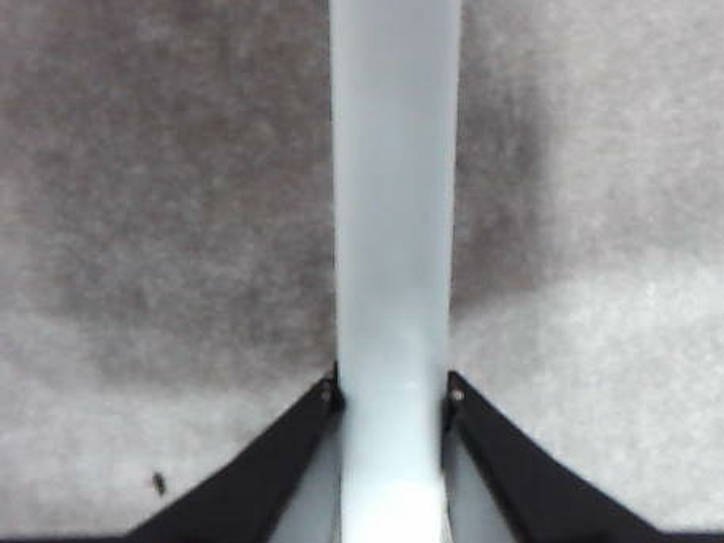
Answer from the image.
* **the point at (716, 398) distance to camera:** 16 cm
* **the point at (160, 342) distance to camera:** 14 cm
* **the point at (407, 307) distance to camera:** 11 cm
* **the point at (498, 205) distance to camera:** 14 cm
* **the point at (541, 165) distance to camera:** 15 cm
